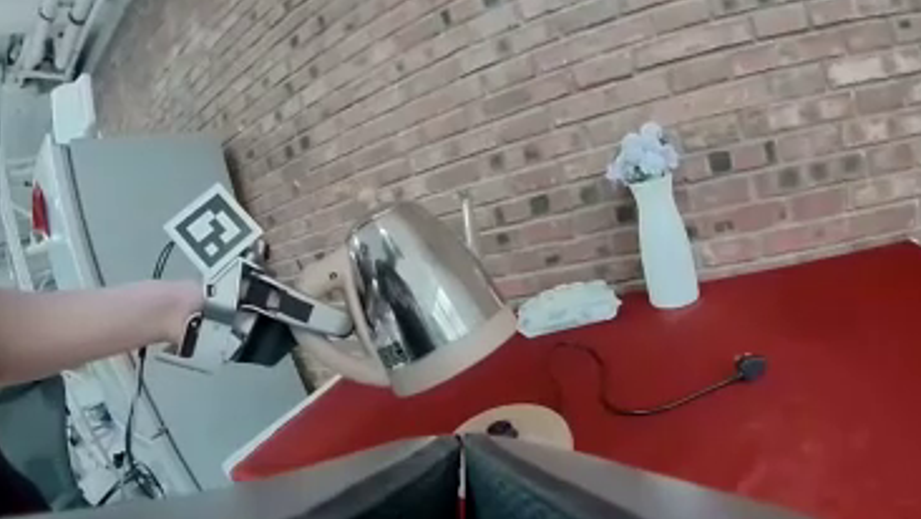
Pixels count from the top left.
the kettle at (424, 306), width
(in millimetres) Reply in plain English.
The kettle at (424, 306) has a width of 191mm.
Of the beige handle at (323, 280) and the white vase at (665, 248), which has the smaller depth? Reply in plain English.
Comparing the beige handle at (323, 280) and the white vase at (665, 248), the smaller distance from the camera belongs to the beige handle.
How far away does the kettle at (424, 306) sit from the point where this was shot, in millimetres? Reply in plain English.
In camera coordinates, the kettle at (424, 306) has a depth of 349mm.
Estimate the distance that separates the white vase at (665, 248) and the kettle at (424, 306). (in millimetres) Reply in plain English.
Between the white vase at (665, 248) and the kettle at (424, 306), the distance is 502mm.
